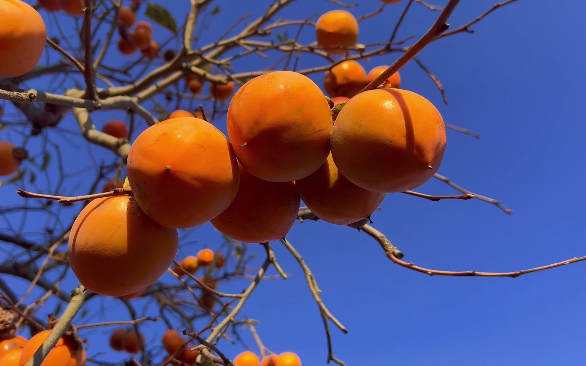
[request] How far back from the lens is the thin twig located at (75, 198)?
[reply] The camera's distance to the thin twig located at (75, 198) comes out to 26.2 cm.
[request] how far apart point (234, 215) and the ripe orange persimmon located at (388, 140)
[reply] As the crow flies, point (234, 215) to the ripe orange persimmon located at (388, 140) is 12.8 cm.
[request] Estimate the distance between the camera and the ripe orange persimmon located at (388, 140).
[reply] The depth of the ripe orange persimmon located at (388, 140) is 26.5 cm.
[request] Depth to point (286, 143), please.
[reply] The depth of point (286, 143) is 28.0 cm.
[request] Is point (430, 151) more remote from the camera than point (234, 215)?
[reply] no
[request] Guess how far point (208, 205) is from the lens.
[reply] Point (208, 205) lies at roughly 28.2 cm from the camera.
